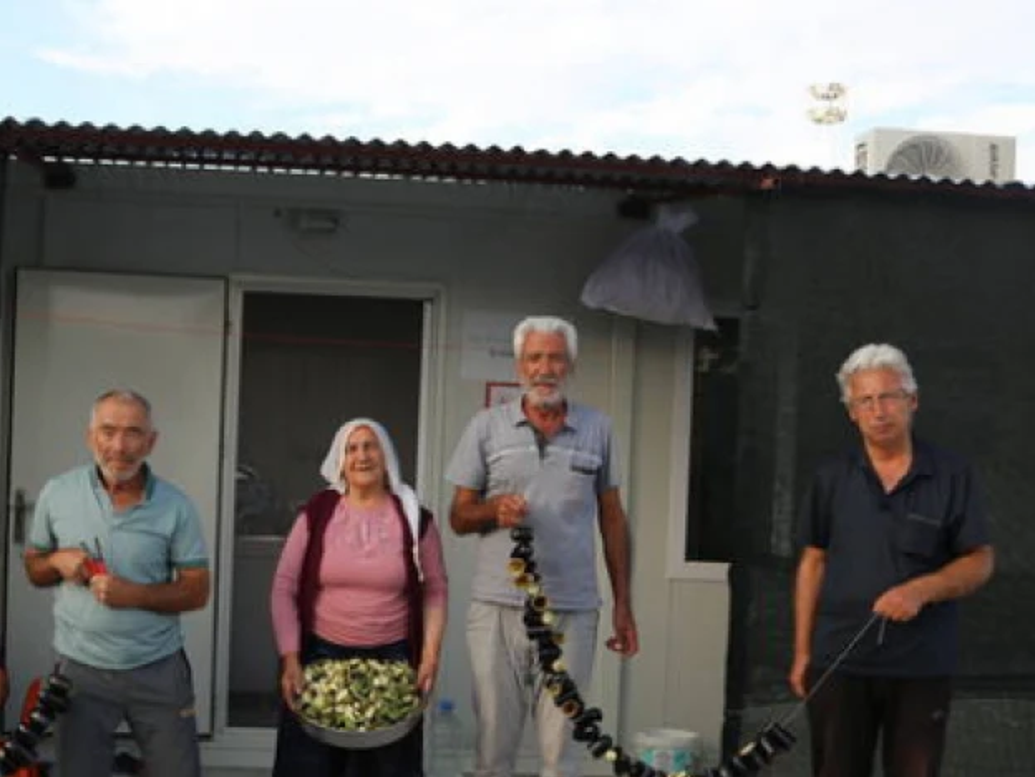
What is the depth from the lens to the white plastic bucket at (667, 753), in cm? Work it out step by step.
Edges: (635, 749), (699, 749)
True size across the line of sight: about 26.8 cm
Size in the image = 699 - 635 = 64 px
Focal length: about 1580 px
Distance from the camera = focal length * true size / size in the image = 1580 * 26.8 / 64 = 661.6 cm
